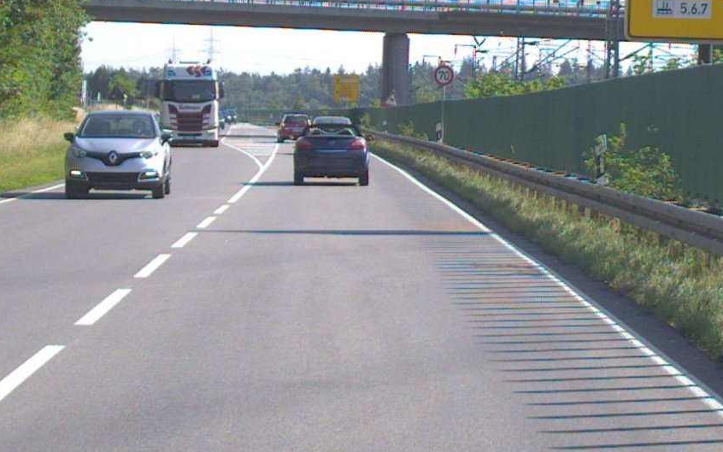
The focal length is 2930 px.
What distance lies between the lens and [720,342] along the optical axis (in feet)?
65.0

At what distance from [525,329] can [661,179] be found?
810cm

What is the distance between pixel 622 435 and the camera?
550 inches

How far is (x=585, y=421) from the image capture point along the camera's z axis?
1461 centimetres

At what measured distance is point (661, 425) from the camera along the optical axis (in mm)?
14491

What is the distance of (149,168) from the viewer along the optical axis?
5282cm

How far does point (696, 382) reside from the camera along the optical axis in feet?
54.8

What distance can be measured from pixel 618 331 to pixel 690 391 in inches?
159

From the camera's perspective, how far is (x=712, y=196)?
2680 centimetres

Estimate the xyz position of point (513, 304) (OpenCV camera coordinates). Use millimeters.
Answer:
(1202, 616, 23163)

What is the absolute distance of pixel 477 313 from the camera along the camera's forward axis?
22.0 m

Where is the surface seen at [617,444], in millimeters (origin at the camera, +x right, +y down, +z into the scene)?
(1179, 1000, 13497)

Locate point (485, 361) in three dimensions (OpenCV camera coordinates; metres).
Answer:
(0.75, 0.82, 17.74)

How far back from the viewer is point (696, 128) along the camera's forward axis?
2840 cm
